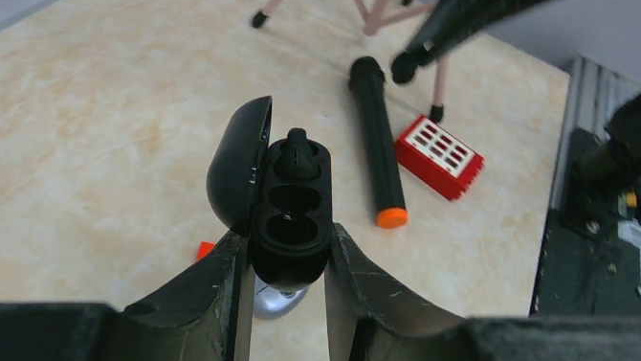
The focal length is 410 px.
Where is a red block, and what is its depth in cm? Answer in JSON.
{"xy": [440, 160], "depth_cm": 48.9}
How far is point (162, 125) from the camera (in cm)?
48.1
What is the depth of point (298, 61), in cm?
59.1
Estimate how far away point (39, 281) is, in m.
0.360
